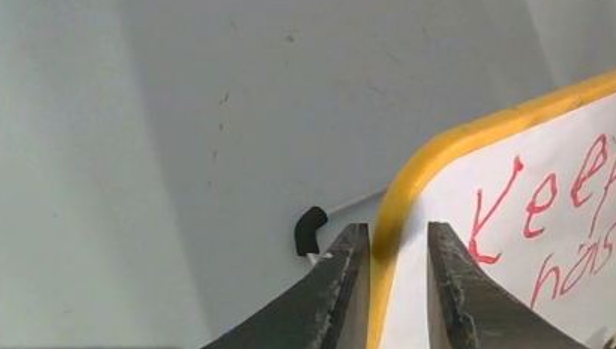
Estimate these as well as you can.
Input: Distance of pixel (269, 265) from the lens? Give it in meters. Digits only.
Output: 0.310
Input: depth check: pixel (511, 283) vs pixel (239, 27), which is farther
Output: pixel (239, 27)
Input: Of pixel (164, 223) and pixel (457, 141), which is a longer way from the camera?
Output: pixel (164, 223)
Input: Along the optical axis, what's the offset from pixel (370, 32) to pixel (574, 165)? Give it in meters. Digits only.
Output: -0.199
